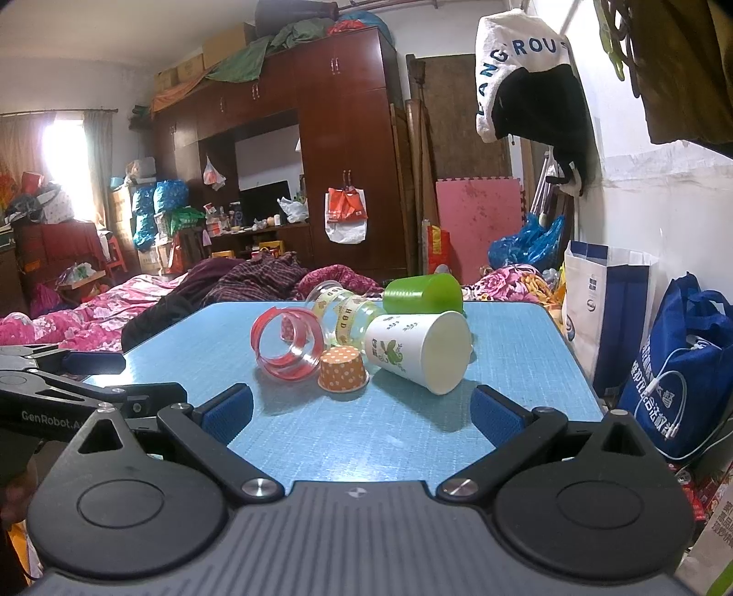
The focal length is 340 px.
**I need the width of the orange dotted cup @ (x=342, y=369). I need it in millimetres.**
~43 mm

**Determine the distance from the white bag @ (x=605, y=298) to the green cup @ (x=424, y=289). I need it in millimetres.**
~528 mm

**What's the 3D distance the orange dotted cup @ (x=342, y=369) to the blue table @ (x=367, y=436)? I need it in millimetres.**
~74 mm

